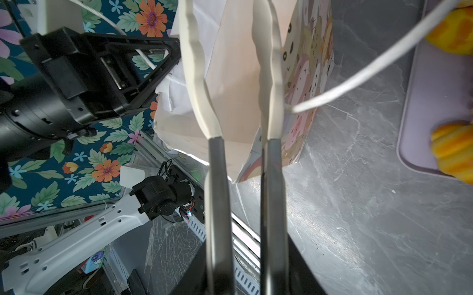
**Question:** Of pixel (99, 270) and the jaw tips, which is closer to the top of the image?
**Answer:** the jaw tips

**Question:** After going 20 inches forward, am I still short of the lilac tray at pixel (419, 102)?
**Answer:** no

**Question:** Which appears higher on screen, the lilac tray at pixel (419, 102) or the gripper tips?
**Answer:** the lilac tray at pixel (419, 102)

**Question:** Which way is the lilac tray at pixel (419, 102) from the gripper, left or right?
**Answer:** right

